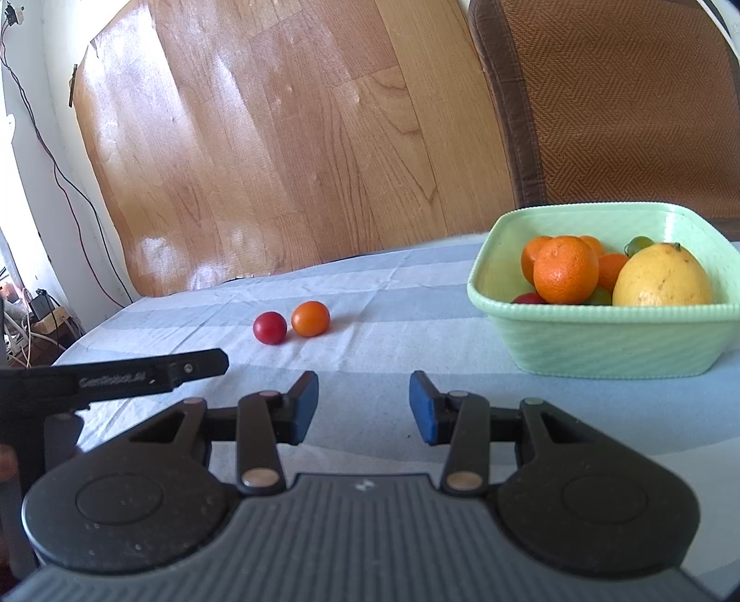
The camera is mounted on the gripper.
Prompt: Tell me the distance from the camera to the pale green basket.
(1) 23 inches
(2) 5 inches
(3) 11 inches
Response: 2

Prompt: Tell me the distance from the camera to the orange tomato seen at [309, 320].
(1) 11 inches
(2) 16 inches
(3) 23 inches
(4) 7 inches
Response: 1

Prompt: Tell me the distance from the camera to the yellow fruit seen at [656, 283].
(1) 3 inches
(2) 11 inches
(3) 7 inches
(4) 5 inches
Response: 4

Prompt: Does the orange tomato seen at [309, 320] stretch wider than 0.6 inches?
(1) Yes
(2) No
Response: 1

